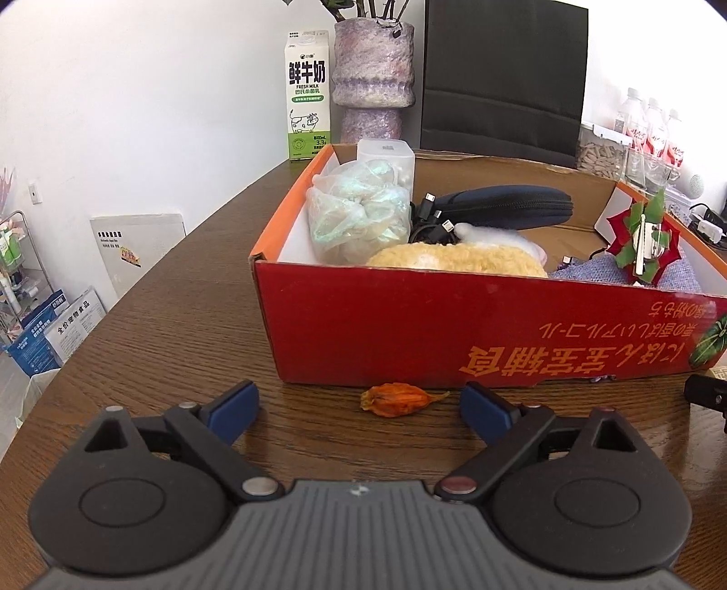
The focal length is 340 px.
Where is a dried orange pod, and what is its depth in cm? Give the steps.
Pixel: (390, 400)
Edges: (405, 383), (405, 415)
Span in pixels = 415 - 383 = 32 px
Real span ≈ 1.5 cm
Distance from the camera = focal length × real span / span in pixels = 340 × 1.5 / 32 = 15.9 cm
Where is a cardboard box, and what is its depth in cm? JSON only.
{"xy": [359, 326], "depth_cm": 13.6}
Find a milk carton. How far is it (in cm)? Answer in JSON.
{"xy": [306, 50], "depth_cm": 42.9}
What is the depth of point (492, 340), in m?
0.136
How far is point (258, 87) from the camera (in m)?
0.557
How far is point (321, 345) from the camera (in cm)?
14.4
